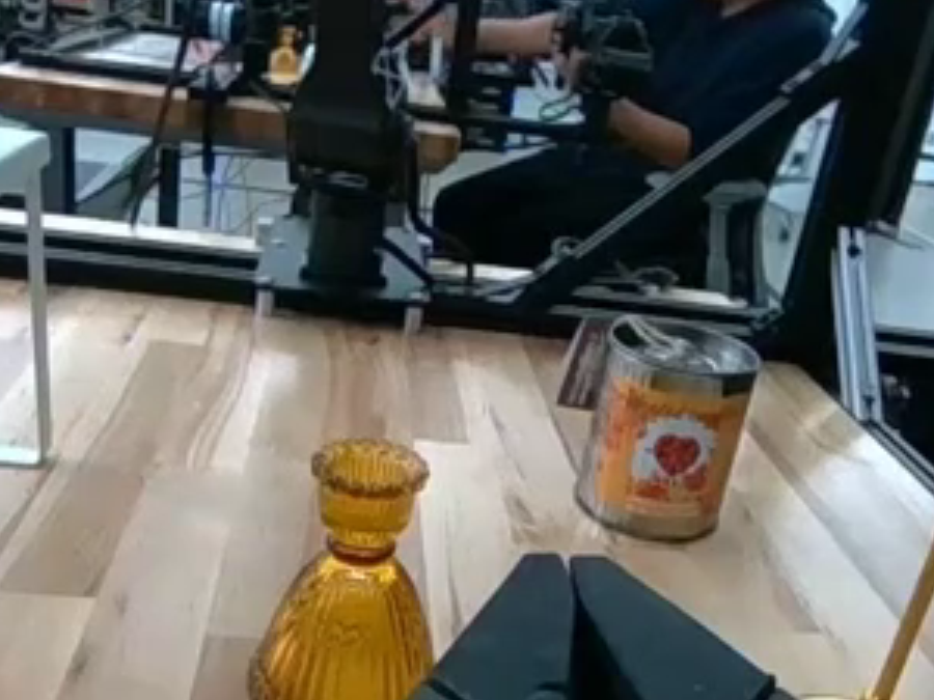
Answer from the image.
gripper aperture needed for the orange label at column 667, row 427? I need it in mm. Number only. 62
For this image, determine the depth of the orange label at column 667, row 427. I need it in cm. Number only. 48.7
